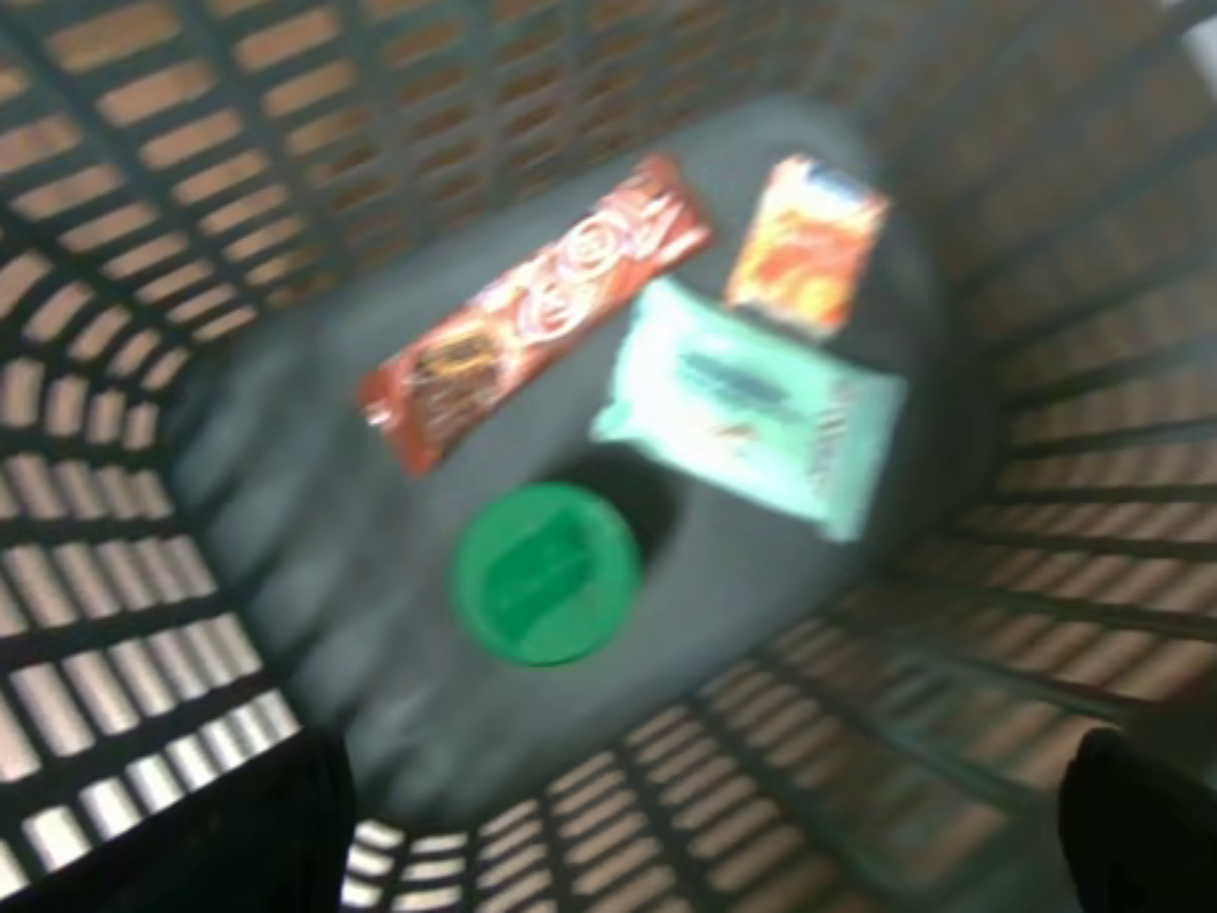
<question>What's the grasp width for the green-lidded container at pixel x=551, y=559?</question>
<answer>65 millimetres.</answer>
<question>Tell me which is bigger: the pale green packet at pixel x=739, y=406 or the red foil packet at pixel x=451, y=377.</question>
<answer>The red foil packet.</answer>
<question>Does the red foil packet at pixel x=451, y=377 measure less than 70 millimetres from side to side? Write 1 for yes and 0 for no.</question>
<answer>1</answer>
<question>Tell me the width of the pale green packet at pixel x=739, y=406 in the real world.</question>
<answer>75 millimetres.</answer>
